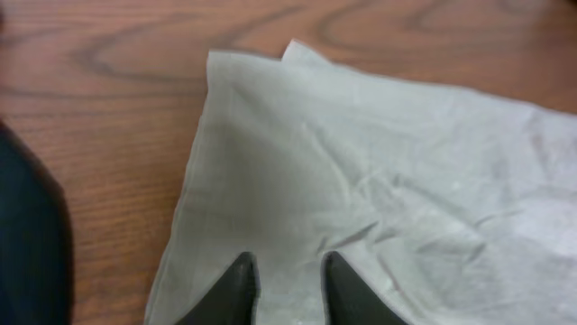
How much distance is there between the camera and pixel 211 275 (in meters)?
0.186

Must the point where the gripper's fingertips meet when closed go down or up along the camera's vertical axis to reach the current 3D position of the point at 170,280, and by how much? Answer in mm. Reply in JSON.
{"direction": "down", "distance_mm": 39}

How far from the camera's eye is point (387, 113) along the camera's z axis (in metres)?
0.255

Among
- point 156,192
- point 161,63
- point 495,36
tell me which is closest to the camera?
point 156,192

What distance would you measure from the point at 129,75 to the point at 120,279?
0.154 meters

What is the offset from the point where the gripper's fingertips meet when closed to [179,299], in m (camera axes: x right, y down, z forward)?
(-0.067, 0.049, 0.082)

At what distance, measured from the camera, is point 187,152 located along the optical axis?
0.216 meters

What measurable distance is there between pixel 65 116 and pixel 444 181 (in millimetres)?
294

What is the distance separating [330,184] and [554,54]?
0.321m

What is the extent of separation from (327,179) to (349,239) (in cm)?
4.6

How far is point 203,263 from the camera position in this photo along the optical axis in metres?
0.188

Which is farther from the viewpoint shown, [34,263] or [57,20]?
[57,20]

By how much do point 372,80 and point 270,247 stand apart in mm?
175

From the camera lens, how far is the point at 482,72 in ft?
0.981

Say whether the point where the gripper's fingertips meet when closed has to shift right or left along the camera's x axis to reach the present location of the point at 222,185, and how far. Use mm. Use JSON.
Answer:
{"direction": "left", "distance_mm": 48}

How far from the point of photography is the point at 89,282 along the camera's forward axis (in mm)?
174

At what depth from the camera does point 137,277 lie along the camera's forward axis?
0.585 feet

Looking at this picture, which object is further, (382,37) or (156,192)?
(382,37)

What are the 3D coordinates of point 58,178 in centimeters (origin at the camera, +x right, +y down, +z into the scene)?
(-15.6, 1.0, 19.4)

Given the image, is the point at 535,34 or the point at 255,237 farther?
the point at 535,34

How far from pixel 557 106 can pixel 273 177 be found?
30.5 centimetres

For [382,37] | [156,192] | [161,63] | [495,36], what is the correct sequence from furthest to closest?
1. [495,36]
2. [382,37]
3. [161,63]
4. [156,192]

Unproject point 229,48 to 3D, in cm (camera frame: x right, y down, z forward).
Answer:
(-5.5, -10.2, 25.9)

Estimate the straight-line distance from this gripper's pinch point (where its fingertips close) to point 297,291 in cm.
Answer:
10.7

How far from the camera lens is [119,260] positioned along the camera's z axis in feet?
0.593

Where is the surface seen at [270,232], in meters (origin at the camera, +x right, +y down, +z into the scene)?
(-0.014, 0.048, 0.203)

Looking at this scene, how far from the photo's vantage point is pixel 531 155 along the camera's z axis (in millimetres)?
267
